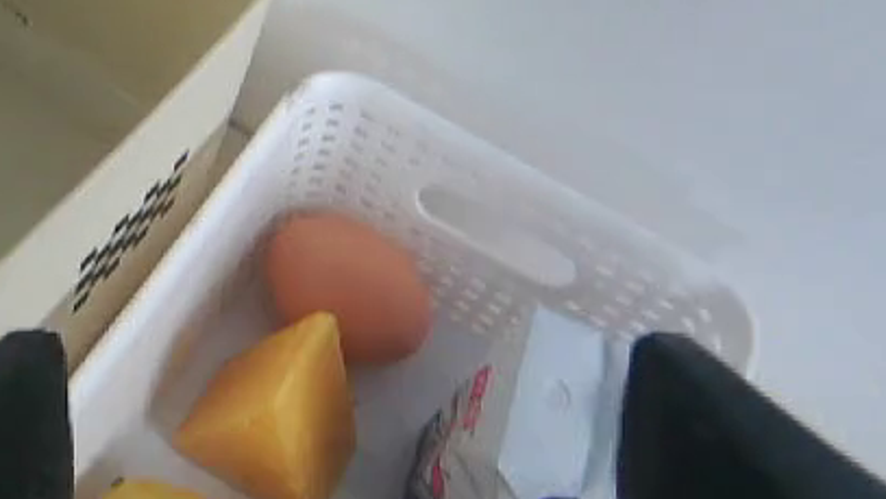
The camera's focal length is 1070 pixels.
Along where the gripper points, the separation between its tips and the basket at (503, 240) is 19.6 cm.
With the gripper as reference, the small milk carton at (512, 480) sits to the right.
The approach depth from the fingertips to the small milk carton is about 9.6 cm.
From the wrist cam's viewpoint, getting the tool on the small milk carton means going down.
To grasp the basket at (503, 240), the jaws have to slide right.
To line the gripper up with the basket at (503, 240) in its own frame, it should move 5.1 cm right and 8.1 cm down.
